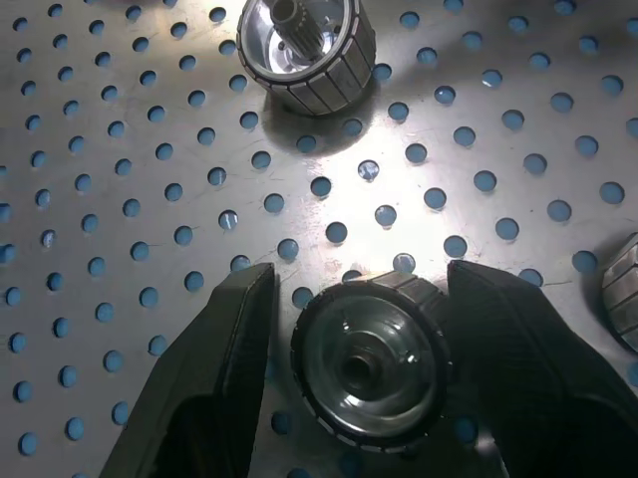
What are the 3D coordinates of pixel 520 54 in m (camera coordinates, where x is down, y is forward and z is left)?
(-0.057, 0.117, -0.061)

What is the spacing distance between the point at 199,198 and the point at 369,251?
55 mm

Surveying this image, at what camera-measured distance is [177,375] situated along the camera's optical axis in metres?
0.07

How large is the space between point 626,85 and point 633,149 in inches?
0.81

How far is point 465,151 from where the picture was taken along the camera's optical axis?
11.3cm

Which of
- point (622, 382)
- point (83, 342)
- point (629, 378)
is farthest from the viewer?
point (83, 342)

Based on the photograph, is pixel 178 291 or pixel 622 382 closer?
pixel 622 382

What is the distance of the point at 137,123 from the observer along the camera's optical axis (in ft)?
0.43

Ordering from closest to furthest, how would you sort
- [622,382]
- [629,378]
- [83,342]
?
[622,382], [629,378], [83,342]

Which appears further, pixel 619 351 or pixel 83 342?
pixel 83 342

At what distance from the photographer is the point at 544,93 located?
0.373 ft

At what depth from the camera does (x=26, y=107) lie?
14.1 cm

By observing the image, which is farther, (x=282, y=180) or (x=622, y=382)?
(x=282, y=180)

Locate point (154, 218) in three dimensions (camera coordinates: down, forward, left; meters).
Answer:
(-0.007, 0.123, 0.052)

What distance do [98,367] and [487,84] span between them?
0.472 feet

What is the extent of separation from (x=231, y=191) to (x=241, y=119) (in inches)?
1.00

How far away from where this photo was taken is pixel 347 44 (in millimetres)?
99

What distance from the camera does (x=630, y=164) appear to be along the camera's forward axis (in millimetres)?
105

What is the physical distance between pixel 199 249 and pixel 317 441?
6.4 centimetres

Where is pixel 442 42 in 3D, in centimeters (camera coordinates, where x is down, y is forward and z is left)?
(-6.3, 12.2, -3.9)

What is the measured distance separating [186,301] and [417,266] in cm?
6.7

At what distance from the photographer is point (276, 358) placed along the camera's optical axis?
0.354ft

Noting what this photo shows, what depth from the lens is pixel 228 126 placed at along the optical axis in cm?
12.7
